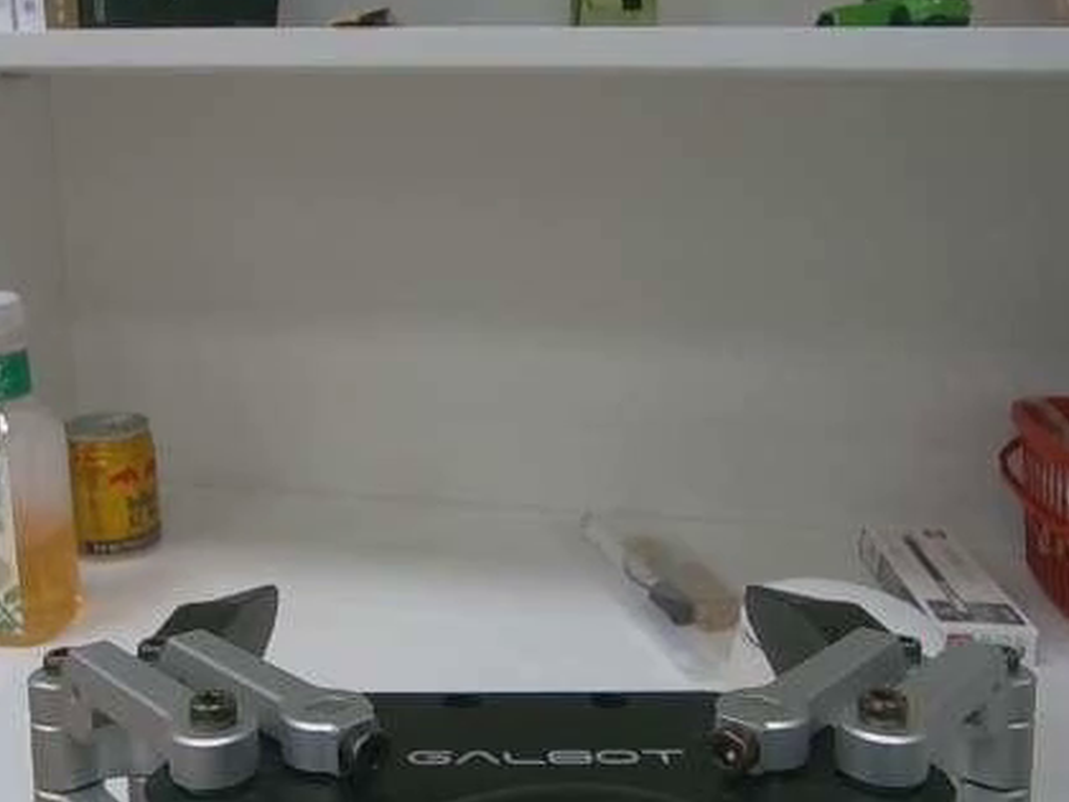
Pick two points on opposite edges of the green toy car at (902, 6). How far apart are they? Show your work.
Actual size: about 6.9 cm
Edge pixels: (833, 6), (971, 6)
Size in pixels = 971 - 833 = 138 px
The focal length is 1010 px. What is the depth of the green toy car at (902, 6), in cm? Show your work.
Depth = focal length * actual size / size in pixels = 1010 * 6.9 / 138 = 50.5 cm
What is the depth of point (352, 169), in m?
0.745
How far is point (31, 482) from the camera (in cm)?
57.2
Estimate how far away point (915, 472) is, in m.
0.740
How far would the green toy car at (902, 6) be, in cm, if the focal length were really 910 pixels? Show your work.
Depth = focal length * actual size / size in pixels = 910 * 6.9 / 138 = 45.5 cm
